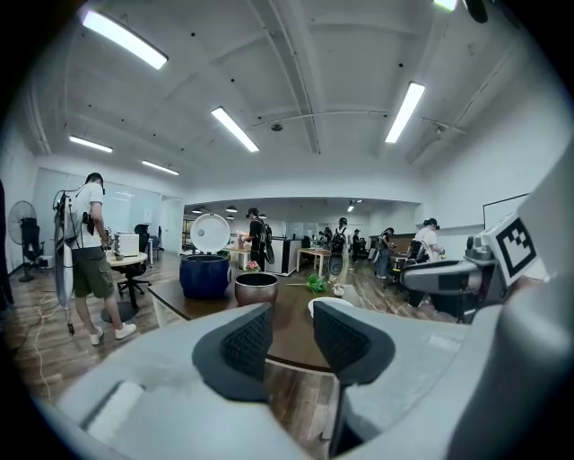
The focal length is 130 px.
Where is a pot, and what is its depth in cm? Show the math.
Pixel: (256, 288)
Endpoints: (234, 288), (277, 291)
Span in pixels = √((277 − 234)² + (291 − 288)²) = 43 px
Physical span ≈ 19.4 cm
Distance from the camera = focal length × physical span ÷ span in pixels = 130 × 19.4 ÷ 43 = 58.7 cm
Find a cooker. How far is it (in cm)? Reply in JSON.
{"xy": [205, 275], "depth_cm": 60.1}
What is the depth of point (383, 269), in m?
3.546
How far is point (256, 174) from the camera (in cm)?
376.0
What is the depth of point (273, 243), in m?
3.491
